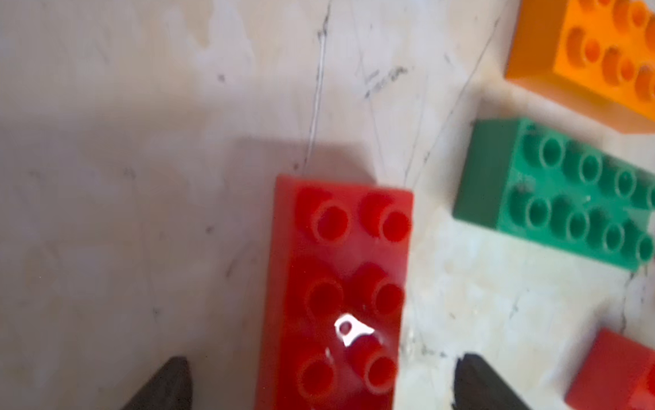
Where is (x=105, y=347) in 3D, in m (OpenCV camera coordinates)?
(-0.052, 0.031, 0.094)

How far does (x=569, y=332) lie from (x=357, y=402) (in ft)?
0.330

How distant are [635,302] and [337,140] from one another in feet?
0.479

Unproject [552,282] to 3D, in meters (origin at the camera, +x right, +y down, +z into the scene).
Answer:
(0.081, 0.025, 0.146)

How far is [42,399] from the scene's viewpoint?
0.299ft

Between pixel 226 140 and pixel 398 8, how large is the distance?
6.2 cm

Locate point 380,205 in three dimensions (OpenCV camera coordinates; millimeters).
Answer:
(12, 0, 90)

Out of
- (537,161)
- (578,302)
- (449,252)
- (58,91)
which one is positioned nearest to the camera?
(58,91)

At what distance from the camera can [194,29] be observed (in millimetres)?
90

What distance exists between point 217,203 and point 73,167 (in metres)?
0.033

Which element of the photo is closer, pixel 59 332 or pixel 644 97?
pixel 59 332

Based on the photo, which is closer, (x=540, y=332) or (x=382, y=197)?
(x=382, y=197)

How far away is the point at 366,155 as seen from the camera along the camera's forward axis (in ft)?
0.366

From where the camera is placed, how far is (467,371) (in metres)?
0.093

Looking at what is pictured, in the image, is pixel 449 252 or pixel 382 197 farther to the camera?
pixel 449 252

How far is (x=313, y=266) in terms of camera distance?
3.51 inches

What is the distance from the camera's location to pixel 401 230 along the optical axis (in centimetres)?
9.5

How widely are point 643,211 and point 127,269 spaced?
0.156 metres

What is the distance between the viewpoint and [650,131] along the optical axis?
0.138 metres

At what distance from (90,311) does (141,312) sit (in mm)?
11

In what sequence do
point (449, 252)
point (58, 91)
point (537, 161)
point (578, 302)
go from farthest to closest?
1. point (578, 302)
2. point (449, 252)
3. point (537, 161)
4. point (58, 91)

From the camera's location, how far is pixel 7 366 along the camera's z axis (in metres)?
0.088

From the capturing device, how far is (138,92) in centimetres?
8.8
